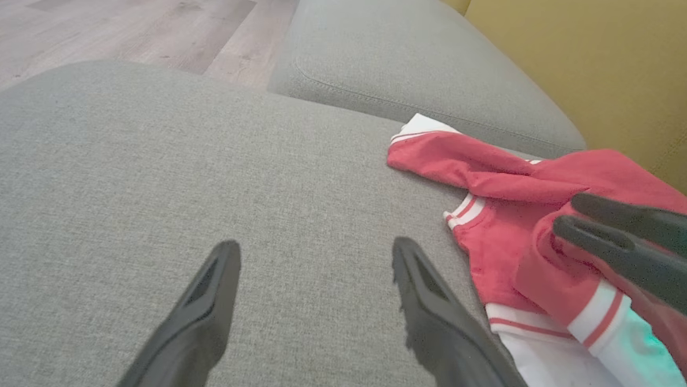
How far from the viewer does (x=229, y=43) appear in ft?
5.207

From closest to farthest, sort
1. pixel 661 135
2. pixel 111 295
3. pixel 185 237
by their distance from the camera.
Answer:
1. pixel 111 295
2. pixel 185 237
3. pixel 661 135

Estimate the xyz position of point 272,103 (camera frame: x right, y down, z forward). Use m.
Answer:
(-0.074, -0.093, 0.400)

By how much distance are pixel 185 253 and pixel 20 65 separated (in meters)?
1.223

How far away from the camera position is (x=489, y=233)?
0.929 feet

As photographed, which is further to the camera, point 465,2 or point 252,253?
point 465,2

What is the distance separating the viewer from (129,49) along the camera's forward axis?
1.291 meters

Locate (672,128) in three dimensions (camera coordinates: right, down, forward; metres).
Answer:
(0.510, -0.101, 0.624)

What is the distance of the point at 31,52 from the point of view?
109.4 centimetres

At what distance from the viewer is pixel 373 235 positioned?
0.854ft

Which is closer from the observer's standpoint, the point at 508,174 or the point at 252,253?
the point at 252,253

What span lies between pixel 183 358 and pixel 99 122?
0.954 feet

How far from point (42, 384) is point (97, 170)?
146mm

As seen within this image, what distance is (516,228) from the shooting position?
0.981 feet

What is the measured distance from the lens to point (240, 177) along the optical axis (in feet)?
0.898

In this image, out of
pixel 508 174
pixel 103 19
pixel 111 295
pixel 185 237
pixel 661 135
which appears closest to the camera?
pixel 111 295

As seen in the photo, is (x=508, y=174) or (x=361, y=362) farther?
(x=508, y=174)

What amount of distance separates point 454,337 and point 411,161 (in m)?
0.260

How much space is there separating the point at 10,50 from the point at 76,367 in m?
1.369

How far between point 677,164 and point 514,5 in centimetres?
74.2

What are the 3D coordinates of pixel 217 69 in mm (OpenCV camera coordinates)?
(-439, -431, 1339)

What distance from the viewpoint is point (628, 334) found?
0.186m

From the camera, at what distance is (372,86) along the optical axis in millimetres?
613
